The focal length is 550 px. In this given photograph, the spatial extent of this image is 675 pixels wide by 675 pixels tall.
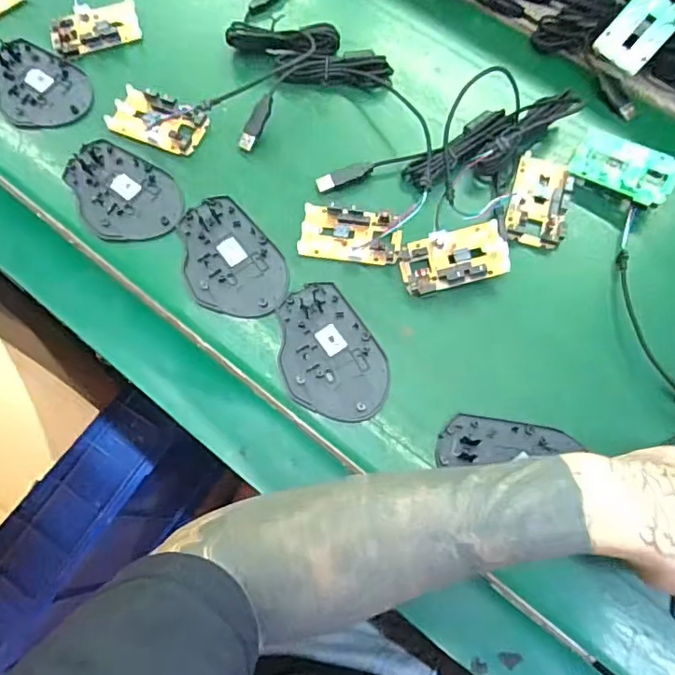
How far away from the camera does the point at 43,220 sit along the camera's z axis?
1.501ft

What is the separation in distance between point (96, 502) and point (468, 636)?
616 mm

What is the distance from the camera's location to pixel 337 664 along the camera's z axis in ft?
1.400

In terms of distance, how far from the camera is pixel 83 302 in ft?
1.395

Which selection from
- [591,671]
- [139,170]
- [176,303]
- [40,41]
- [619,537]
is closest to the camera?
[619,537]

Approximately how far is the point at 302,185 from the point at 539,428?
0.890 ft

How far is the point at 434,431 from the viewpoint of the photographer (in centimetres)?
38.9

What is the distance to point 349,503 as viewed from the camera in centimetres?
29.0

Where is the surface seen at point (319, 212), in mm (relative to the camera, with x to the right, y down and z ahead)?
(-14, -100, 448)

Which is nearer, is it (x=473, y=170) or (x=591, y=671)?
(x=591, y=671)

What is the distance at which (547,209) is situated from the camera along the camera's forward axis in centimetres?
44.3

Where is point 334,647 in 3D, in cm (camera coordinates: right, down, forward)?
(-0.2, 25.7, 44.9)

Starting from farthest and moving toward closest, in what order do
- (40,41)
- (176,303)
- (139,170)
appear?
(40,41) > (139,170) > (176,303)

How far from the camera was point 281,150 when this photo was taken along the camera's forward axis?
48.2 cm

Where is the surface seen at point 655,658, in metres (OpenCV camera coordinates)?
(0.202, 0.204, 0.340)

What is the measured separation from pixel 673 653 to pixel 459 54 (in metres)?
0.497

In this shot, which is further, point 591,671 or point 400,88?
point 400,88

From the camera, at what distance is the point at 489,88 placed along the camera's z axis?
1.557 feet

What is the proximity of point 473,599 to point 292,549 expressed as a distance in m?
0.150

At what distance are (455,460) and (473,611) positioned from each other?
0.097 m

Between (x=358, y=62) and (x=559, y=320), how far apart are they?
0.282 metres

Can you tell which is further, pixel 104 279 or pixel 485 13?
pixel 485 13

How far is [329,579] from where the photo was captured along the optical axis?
27.3 centimetres
